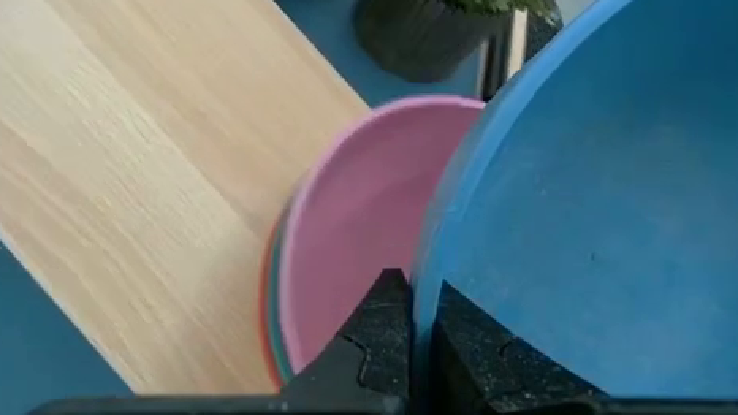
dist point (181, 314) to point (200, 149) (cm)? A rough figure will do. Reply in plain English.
The direct distance between point (181, 314) and point (200, 149) works out to 9 cm.

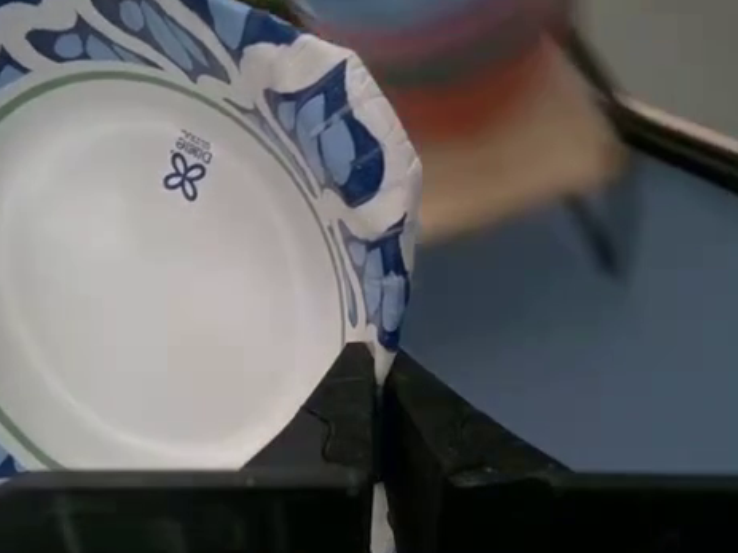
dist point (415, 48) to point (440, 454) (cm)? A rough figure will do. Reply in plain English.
The direct distance between point (415, 48) and point (440, 454) works out to 28 cm.

